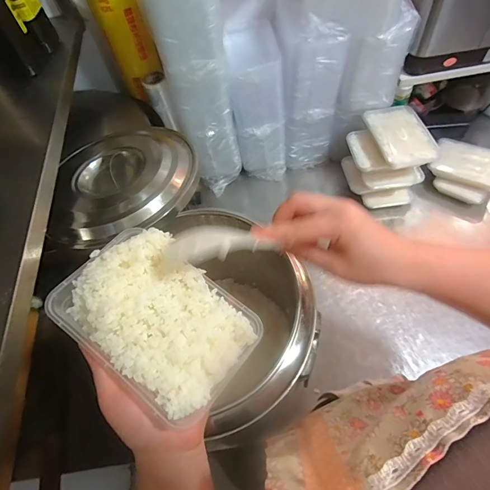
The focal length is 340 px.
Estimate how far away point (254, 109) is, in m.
0.767
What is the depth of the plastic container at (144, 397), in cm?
29.4
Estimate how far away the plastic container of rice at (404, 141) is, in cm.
72.9
